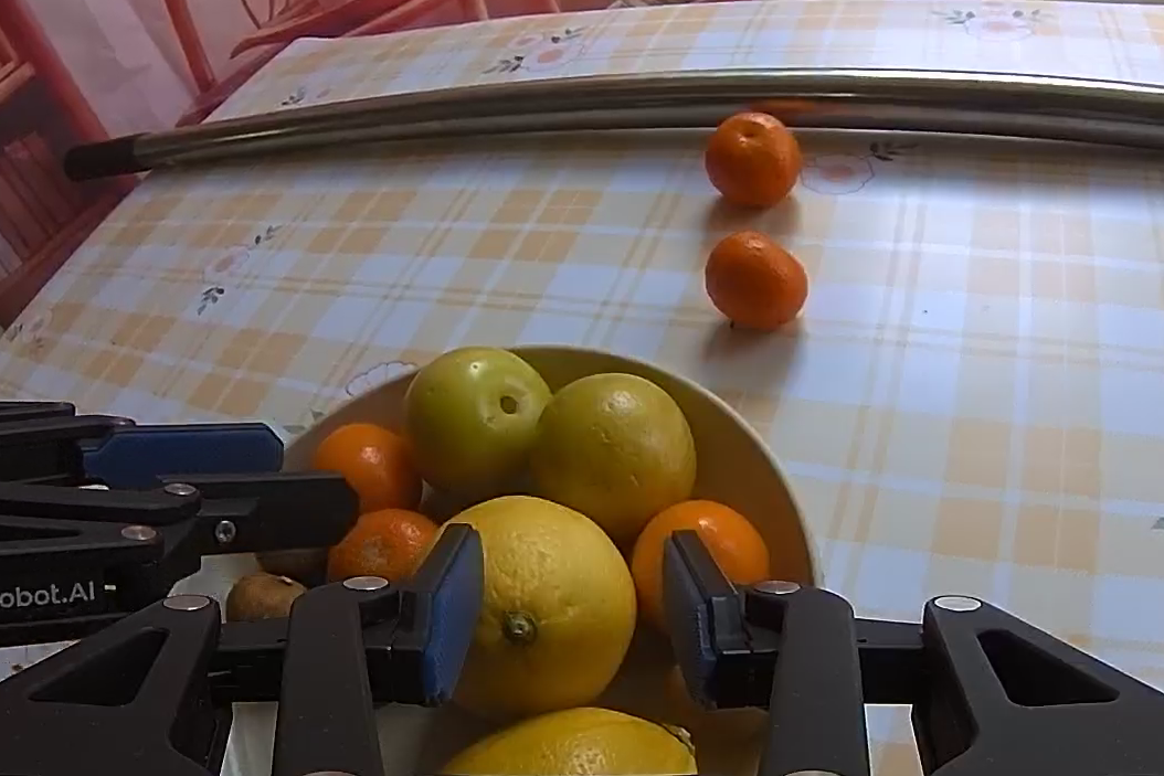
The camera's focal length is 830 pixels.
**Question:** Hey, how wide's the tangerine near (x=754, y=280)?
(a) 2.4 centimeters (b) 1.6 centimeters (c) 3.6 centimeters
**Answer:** (c)

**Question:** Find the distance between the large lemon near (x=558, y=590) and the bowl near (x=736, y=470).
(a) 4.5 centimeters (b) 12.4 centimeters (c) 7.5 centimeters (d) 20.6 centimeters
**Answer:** (c)

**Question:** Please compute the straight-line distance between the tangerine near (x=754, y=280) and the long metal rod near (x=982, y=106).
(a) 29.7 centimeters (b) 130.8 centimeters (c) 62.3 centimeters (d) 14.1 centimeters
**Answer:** (d)

